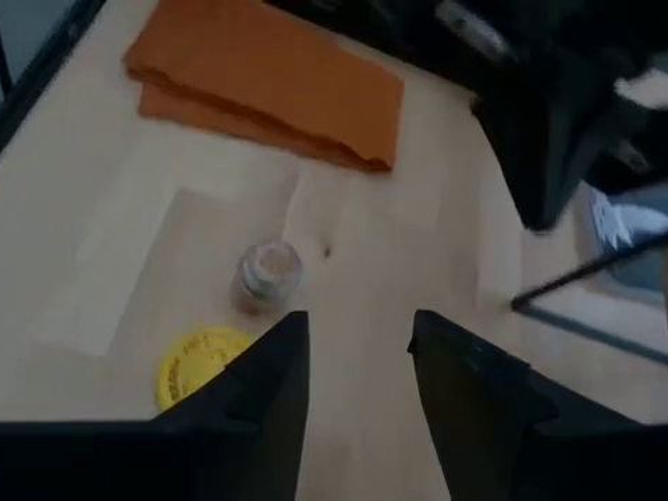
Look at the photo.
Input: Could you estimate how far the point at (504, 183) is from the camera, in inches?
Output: 17.7 inches.
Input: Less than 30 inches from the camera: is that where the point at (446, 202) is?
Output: yes
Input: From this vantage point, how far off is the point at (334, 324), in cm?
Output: The point at (334, 324) sits about 33.4 centimeters away.
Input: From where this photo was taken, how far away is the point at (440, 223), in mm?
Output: Roughly 404 millimeters.
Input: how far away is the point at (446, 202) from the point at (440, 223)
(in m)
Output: Just about 0.024 meters.
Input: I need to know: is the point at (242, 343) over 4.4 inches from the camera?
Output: yes
